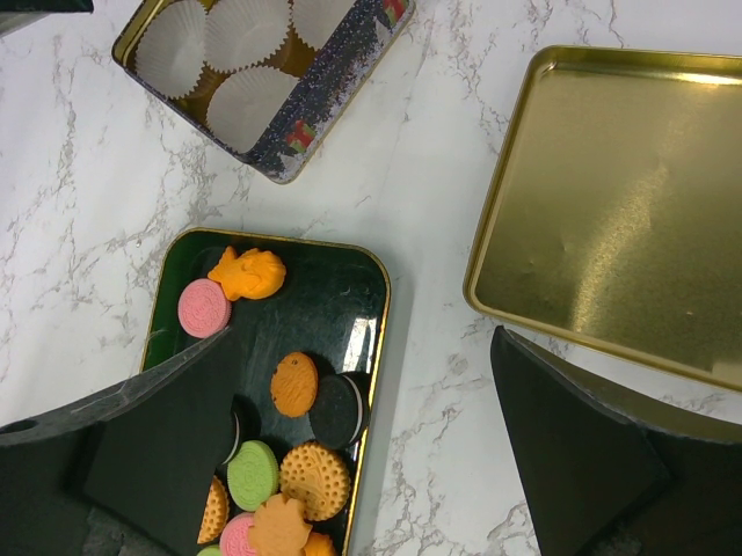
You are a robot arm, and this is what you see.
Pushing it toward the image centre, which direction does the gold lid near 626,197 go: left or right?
Left.
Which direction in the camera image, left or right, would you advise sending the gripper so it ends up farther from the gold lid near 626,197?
Left.
